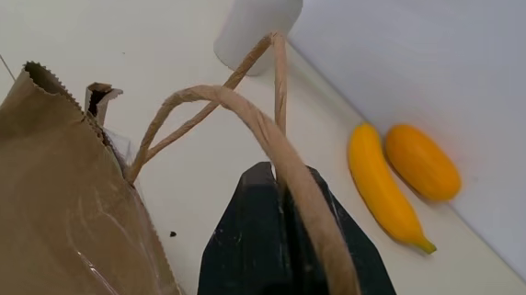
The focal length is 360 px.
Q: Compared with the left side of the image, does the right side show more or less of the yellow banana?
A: more
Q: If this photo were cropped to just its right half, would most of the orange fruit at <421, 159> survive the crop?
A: yes
